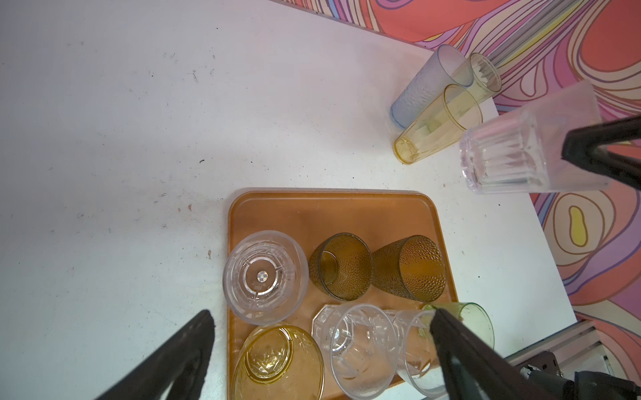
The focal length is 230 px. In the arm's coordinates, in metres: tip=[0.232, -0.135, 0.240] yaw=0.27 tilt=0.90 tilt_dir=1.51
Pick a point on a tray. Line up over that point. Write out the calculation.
Tray: at (384, 217)
Where the gripper would land: (255, 301)
Offset right in the image ≈ 0.215 m
Offset up in the image ≈ 0.124 m
Image right, in the arm's axes = (cos(yaw), sin(yaw)) = (cos(0.27), sin(0.27)) = (0.964, 0.267)
Image up, in the arm's axes = (-sin(yaw), cos(yaw)) = (-0.267, 0.964)
Move = offset right × image right + offset up × image up = 0.215 × (0.964, 0.267) + 0.124 × (-0.267, 0.964) = (0.174, 0.177) m
New position = tip + move = (0.232, -0.135) + (0.174, 0.177) = (0.406, 0.042) m
Length of the move = √(0.174² + 0.177²) = 0.248 m
Lined up already (within 0.02 m)? 0.248 ≥ 0.02, so no
